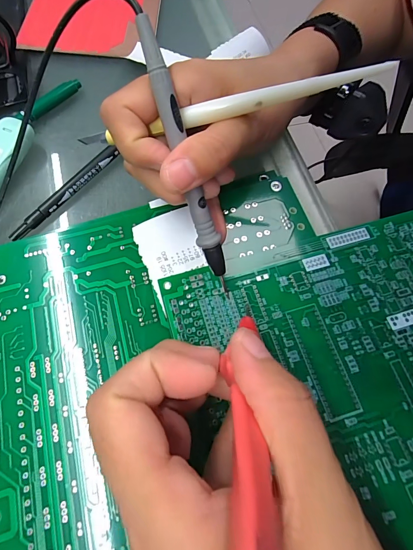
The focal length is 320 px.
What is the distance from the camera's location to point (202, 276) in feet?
0.609

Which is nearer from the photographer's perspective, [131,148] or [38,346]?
[131,148]

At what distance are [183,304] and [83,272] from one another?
0.197 ft

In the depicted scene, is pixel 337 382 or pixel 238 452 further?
pixel 337 382

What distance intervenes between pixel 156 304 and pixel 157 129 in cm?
9.5

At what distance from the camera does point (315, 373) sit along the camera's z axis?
18.2 cm

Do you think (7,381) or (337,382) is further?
(337,382)

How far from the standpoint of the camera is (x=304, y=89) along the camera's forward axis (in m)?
0.134

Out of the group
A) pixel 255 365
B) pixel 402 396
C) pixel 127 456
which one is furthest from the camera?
pixel 402 396

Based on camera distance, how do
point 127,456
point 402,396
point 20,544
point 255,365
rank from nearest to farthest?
point 127,456
point 255,365
point 20,544
point 402,396

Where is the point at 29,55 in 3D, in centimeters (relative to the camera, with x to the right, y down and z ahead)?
(-15.6, -19.2, 22.6)

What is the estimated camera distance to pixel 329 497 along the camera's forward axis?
0.103 m

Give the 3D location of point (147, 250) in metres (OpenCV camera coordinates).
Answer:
(-0.036, -0.017, 0.185)

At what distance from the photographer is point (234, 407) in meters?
0.116

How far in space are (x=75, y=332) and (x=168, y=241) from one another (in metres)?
0.071

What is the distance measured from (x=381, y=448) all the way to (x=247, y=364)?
10.0 cm

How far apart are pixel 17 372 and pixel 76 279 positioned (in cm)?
5.3

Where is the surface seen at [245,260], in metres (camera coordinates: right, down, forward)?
(0.021, -0.012, 0.192)

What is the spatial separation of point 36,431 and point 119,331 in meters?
0.058

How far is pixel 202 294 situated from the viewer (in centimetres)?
18.3

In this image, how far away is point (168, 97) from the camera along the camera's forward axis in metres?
0.129

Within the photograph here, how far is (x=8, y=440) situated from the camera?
0.158m

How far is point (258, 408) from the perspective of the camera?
11.3 cm
